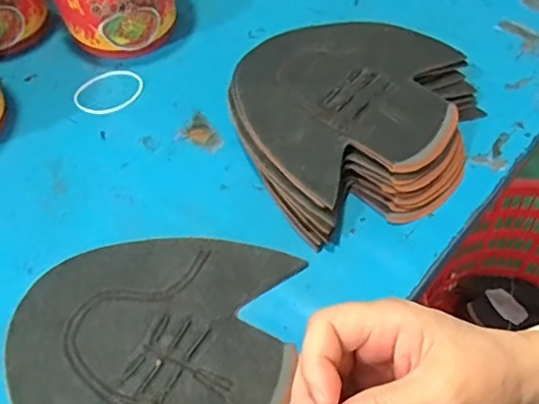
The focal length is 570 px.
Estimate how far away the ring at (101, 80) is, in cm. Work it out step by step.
Opposite edges: (77, 109), (141, 77)
Real span: about 6.1 cm
Span in the image = sqrt((141 - 77)^2 + (109 - 77)^2) = 72 px
Depth = focal length * real span / span in the image = 570 * 6.1 / 72 = 48.3 cm
